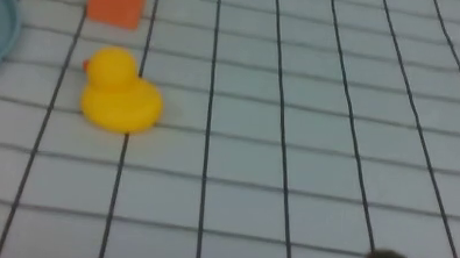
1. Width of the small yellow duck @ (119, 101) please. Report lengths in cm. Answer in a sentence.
The real-world width of the small yellow duck @ (119, 101) is close to 3.5 cm.
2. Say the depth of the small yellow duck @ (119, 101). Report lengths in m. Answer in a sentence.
The depth of the small yellow duck @ (119, 101) is 0.379 m.
